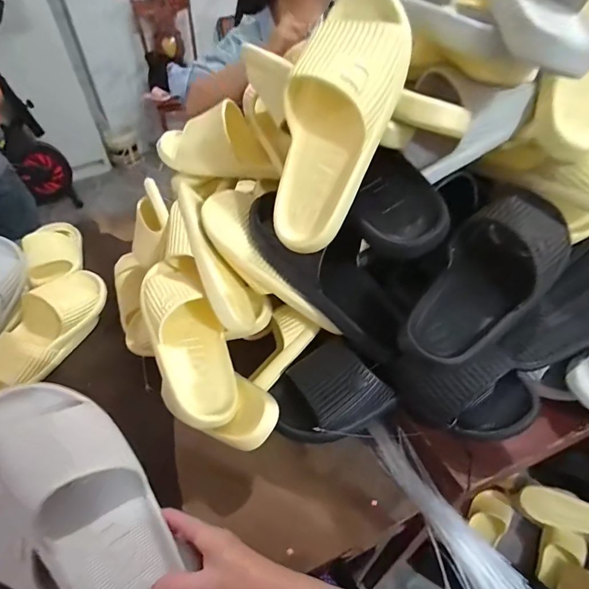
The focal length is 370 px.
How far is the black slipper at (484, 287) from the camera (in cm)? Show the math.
Edges: (547, 202), (402, 351)
Physical size across the view ≈ 22.6 cm
Size in the image = √((547 − 402)² + (351 − 202)²) = 208 px
Distance = focal length × physical size ÷ size in the image = 370 × 22.6 ÷ 208 = 40.2 cm
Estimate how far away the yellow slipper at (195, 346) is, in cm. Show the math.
Edges: (164, 262), (205, 431)
Physical size across the view ≈ 23.4 cm
Size in the image = √((205 − 164)² + (431 − 262)²) = 174 px
Distance = focal length × physical size ÷ size in the image = 370 × 23.4 ÷ 174 = 49.8 cm
